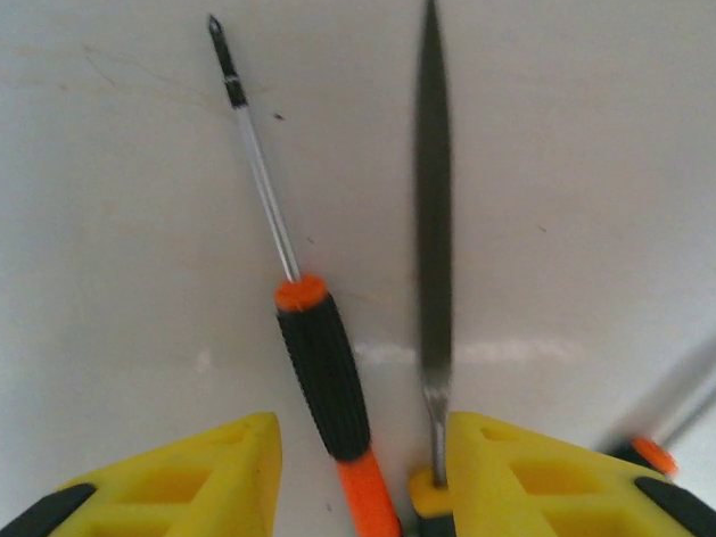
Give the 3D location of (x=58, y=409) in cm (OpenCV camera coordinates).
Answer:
(-7.2, 3.4, 10.6)

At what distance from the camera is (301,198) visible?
0.301 feet

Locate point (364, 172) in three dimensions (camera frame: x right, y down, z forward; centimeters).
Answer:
(0.1, -1.9, 9.1)

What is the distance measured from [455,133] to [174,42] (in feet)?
0.18

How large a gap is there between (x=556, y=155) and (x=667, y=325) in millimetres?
56

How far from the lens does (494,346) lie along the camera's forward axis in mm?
110

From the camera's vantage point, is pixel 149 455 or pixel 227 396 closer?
pixel 149 455

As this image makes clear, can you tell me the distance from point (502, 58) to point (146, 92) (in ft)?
0.22

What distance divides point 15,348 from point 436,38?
111mm

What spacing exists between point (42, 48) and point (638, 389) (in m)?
0.15

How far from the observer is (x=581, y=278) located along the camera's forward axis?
10.5cm

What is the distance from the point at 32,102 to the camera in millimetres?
81

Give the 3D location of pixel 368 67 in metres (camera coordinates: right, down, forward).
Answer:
(0.002, -0.038, 0.083)

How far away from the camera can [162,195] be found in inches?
3.50

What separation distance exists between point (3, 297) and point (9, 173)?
0.03 metres

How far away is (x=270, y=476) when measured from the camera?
84mm

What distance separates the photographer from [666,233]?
0.10 metres

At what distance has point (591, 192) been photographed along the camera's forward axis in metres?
0.10

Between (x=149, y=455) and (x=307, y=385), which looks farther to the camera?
(x=307, y=385)

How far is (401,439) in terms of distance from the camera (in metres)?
0.12
